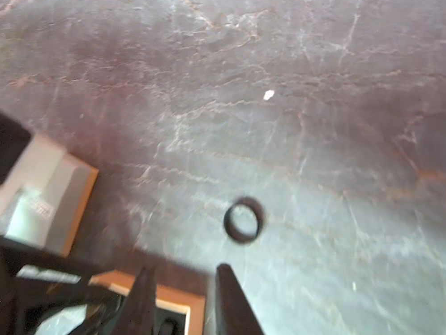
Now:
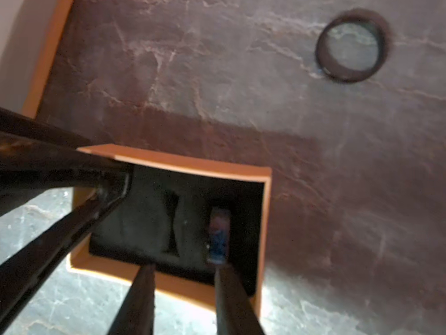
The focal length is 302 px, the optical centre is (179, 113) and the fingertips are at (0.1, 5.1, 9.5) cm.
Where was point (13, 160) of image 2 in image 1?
[54, 295]
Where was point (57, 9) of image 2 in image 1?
[87, 184]
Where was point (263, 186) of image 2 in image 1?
[185, 316]
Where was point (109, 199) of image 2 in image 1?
[107, 313]
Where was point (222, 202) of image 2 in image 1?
[171, 320]
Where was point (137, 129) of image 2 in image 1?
[129, 261]
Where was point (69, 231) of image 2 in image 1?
[82, 333]
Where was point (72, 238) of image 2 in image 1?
out of view
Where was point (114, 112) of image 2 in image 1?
[117, 249]
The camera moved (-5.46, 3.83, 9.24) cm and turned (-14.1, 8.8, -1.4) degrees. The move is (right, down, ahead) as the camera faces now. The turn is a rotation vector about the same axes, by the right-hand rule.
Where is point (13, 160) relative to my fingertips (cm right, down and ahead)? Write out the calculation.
Match in image 1: (54, 295)
Lens distortion: small, but non-square pixels can throw off triangulation
Depth by eye: about 7.7 cm
Right of the camera = (x - centre x) * depth / focal length = (13 - 179) * 7.7 / 302 = -4.2 cm
Down from the camera = (y - centre y) * depth / focal length = (160 - 113) * 7.7 / 302 = 1.2 cm
Offset = (right, down, depth) - fingertips = (-4.2, 1.2, 7.7) - (0.1, 5.1, 9.5) = (-4.3, -3.9, -1.8) cm
If I closed now, would that point be between the fingertips? no
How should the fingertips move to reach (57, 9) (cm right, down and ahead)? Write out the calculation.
Match in image 1: (87, 184)
Lens distortion: small, but non-square pixels can throw off triangulation
Depth by eye: about 14.7 cm
Right of the camera: about -5.9 cm
Down from the camera: about -4.7 cm
Offset = (right, down, depth) - fingertips = (-5.9, -4.7, 14.7) - (0.1, 5.1, 9.5) = (-6.0, -9.8, 5.2) cm
If I closed now, would that point be between the fingertips? no
